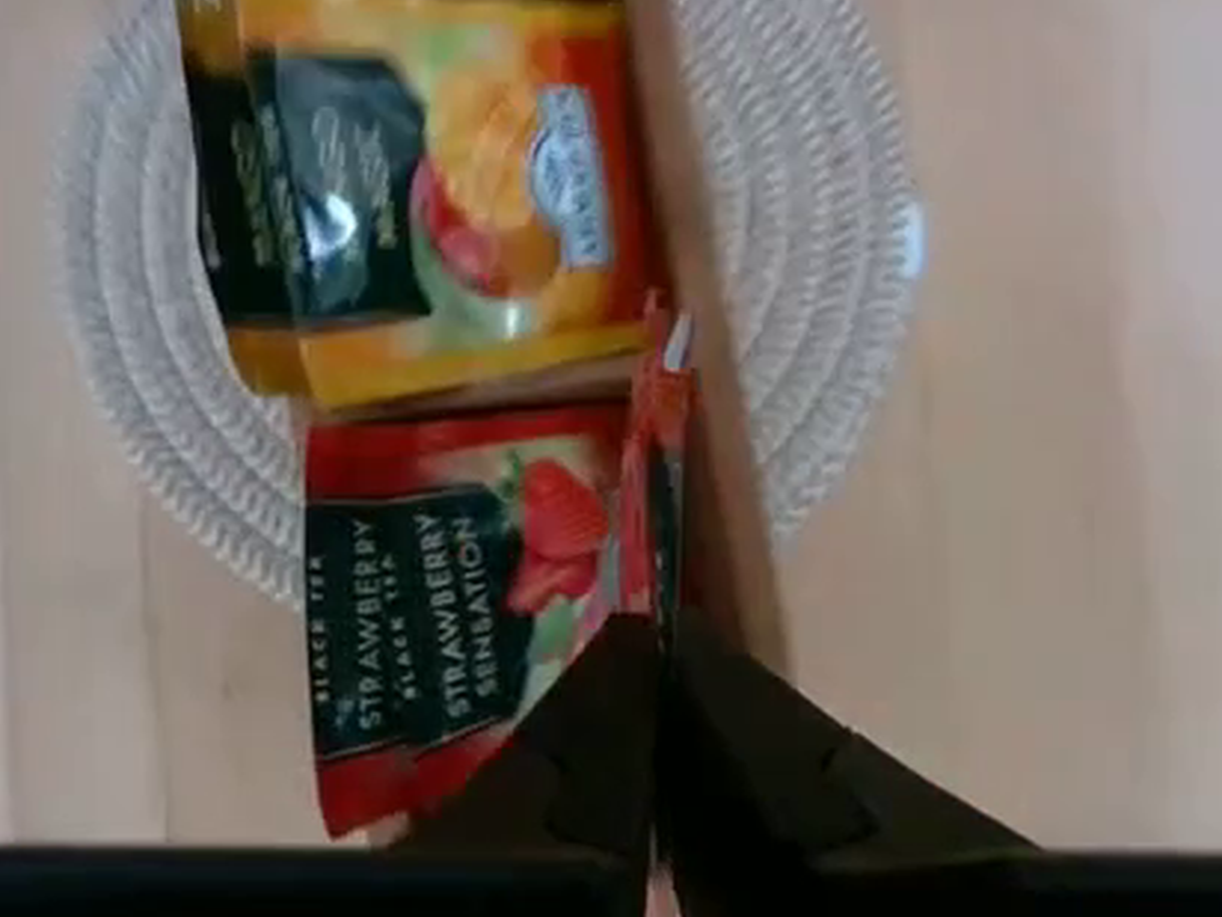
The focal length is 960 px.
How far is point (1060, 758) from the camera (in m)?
0.229
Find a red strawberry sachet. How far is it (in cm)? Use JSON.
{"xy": [458, 508], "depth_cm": 17.0}
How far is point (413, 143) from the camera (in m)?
0.163
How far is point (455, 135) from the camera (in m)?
0.166
